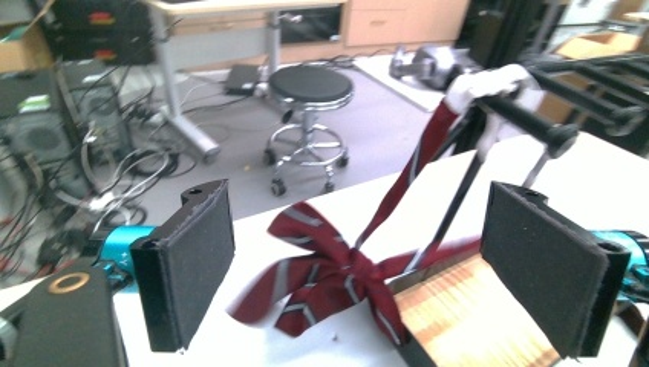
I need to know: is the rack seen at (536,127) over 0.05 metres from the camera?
Yes
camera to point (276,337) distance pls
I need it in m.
About 0.240 metres
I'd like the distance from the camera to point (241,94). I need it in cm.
About 207.8 centimetres
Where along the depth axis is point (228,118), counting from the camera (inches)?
About 71.6 inches
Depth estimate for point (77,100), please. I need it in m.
About 1.210 metres
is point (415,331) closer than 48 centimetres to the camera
Yes
